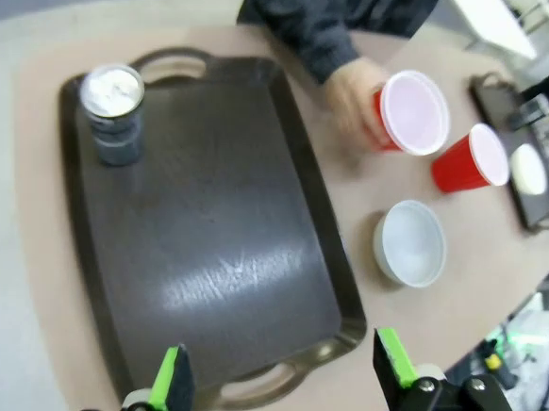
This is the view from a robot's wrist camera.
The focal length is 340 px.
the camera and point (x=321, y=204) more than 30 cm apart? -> Yes
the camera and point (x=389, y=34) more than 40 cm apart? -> Yes
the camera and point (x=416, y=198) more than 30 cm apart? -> Yes
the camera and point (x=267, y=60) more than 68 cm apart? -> No
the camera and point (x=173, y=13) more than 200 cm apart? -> No
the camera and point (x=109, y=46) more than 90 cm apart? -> No
